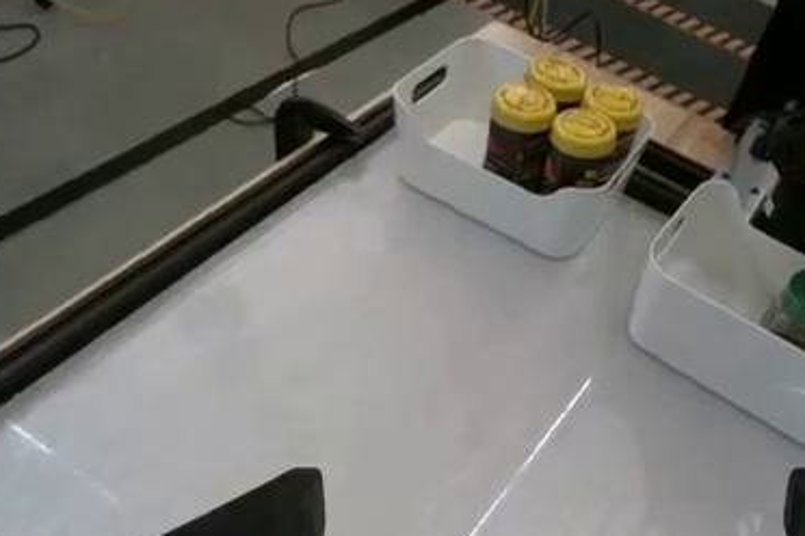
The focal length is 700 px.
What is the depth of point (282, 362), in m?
0.487
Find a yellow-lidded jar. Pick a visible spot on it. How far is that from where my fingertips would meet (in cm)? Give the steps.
Where the fingertips would meet: at (560, 496), depth ≈ 11.0 cm
Yellow-lidded jar: at (555, 74), depth ≈ 55.4 cm
Ahead = object depth - fingertip depth = 55.4 - 11.0 = 44.4 cm
Right of the fingertips ≈ 3.7 cm
Down from the fingertips ≈ -25.7 cm
Total distance = √(ahead² + right² + down²) = √(44.4² + 3.7² + (-25.7)²) = 51.4 cm
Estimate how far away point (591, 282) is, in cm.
58.5
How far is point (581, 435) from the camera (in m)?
0.490
